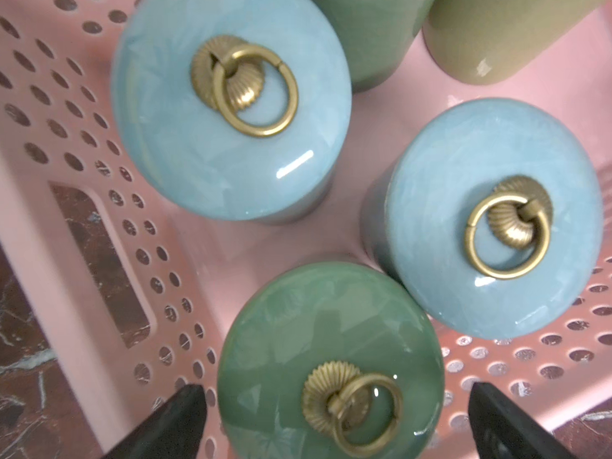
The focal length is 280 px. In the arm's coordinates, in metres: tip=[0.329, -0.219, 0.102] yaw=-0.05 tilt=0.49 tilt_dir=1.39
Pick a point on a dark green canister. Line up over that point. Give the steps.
Dark green canister: at (326, 333)
Spot straight below the gripper: (336, 394)
Offset right in the image ≈ -0.004 m
Offset up in the image ≈ 0.021 m
Image right, in the arm's axes = (cos(yaw), sin(yaw)) = (cos(-0.05), sin(-0.05)) = (0.999, -0.050)
Image up, in the arm's axes = (-sin(yaw), cos(yaw)) = (0.050, 0.999)
Move = offset right · image right + offset up · image up = -0.004 · (0.999, -0.050) + 0.021 · (0.050, 0.999) = (-0.003, 0.021) m
New position = tip + move = (0.329, -0.219) + (-0.003, 0.021) = (0.326, -0.198) m
Distance to move = √((-0.003)² + 0.021²) = 0.021 m
Lined up before moving (within 0.02 m)? 0.021 ≥ 0.02, so no
